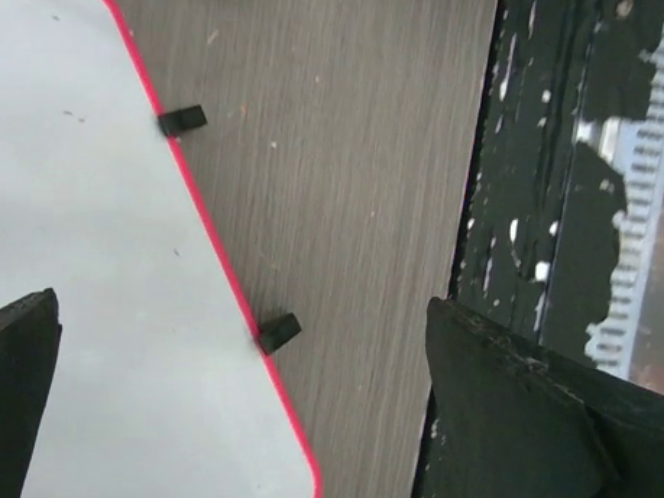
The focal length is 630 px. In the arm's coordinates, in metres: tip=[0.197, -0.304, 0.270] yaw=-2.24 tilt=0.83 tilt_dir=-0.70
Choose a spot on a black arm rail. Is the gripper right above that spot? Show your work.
Black arm rail: at (563, 171)
Where the gripper would land: (234, 244)
Gap right in the image ≈ 0.215 m
Gap up in the image ≈ 0.048 m
Image right, in the arm's axes = (cos(yaw), sin(yaw)) = (cos(-2.24), sin(-2.24)) = (-0.620, -0.784)
Image up, in the arm's axes = (-sin(yaw), cos(yaw)) = (0.784, -0.620)
Move = gap right × image right + gap up × image up = 0.215 × (-0.620, -0.784) + 0.048 × (0.784, -0.620) = (-0.096, -0.198) m
Target = tip + move = (0.197, -0.304) + (-0.096, -0.198) = (0.101, -0.502) m
Length of the move = √((-0.096)² + (-0.198)²) = 0.220 m
Lined up (within 0.02 m)? 0.220 ≥ 0.02, so no
